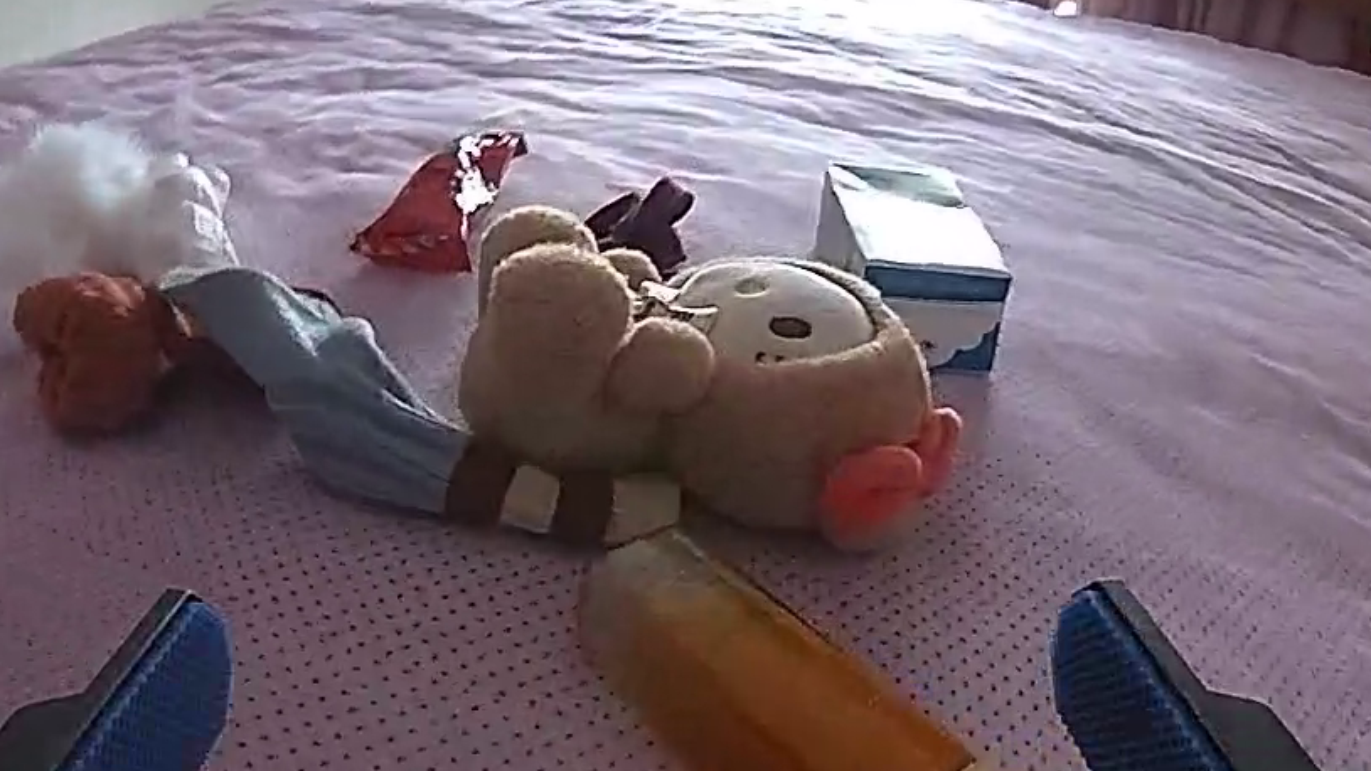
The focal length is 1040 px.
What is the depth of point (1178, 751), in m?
0.078
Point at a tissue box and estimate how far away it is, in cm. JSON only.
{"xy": [896, 228], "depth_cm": 35.5}
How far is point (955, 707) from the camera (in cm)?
20.2
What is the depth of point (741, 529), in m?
0.253
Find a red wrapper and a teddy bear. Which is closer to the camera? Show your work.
Red wrapper: at (430, 219), depth ≈ 36.4 cm
Teddy bear: at (775, 386), depth ≈ 23.1 cm
Depths: 23.1 < 36.4
Closer to the camera: teddy bear
